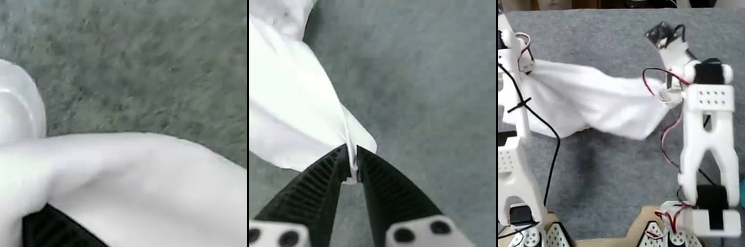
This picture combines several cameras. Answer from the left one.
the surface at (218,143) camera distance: 0.253 metres
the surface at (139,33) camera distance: 0.236 metres
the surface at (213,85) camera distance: 0.248 metres
